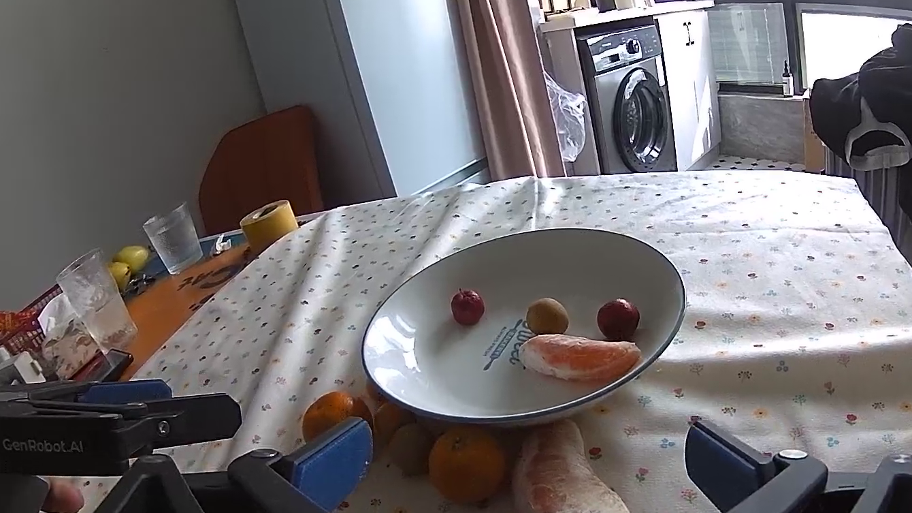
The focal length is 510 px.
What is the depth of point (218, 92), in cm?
120.6
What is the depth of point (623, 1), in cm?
179.0
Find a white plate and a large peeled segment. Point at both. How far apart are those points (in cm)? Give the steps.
White plate: at (424, 360), depth ~ 33.8 cm
Large peeled segment: at (570, 493), depth ~ 21.7 cm
Gap in the image plane ~ 10.0 cm
Depth gap = 33.8 - 21.7 = 12.1 cm
Distance = sqrt(gap in the image plane**2 + depth gap**2) = sqrt(10.0**2 + 12.1**2) = 15.7 cm
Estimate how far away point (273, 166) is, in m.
1.18
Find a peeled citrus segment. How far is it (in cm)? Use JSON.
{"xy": [580, 360], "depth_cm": 28.1}
